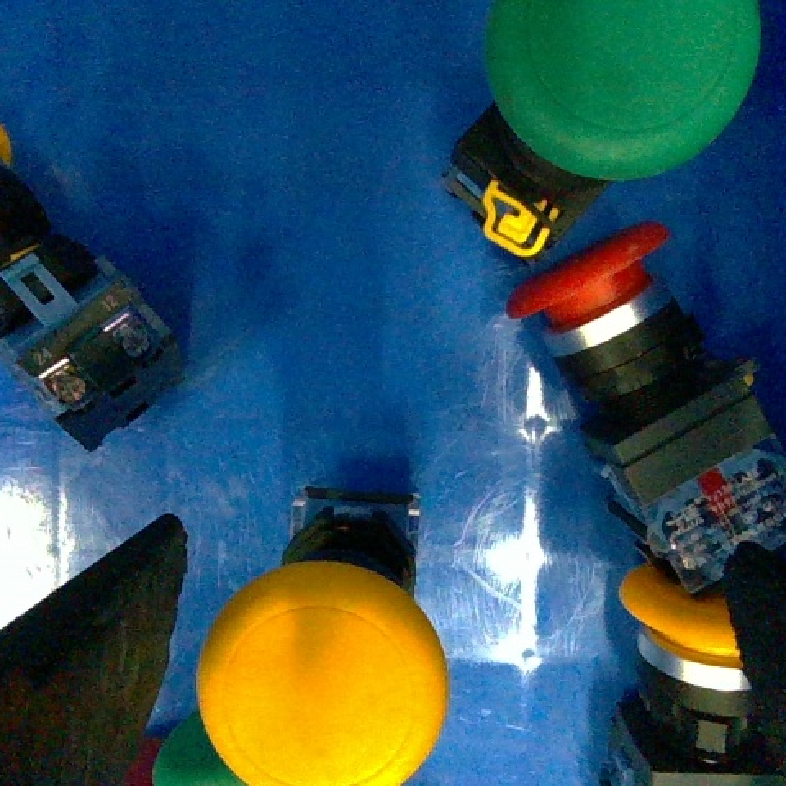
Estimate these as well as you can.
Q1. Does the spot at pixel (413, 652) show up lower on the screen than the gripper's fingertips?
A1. Yes.

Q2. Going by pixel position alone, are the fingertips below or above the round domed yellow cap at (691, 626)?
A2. Above.

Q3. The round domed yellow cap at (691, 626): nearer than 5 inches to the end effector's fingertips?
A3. Yes.

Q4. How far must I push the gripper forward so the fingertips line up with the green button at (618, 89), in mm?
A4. 21 millimetres.

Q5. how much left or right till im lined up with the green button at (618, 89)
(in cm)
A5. Right 2.2 centimetres.

